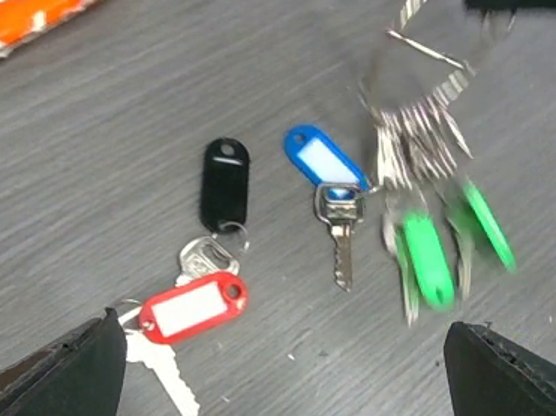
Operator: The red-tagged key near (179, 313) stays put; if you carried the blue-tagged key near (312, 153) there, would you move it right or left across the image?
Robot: left
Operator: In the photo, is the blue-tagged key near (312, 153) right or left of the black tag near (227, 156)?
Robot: right
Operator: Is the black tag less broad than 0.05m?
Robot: yep
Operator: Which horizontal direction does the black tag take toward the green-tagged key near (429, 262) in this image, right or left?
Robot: right
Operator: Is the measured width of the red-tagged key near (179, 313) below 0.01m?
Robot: nope
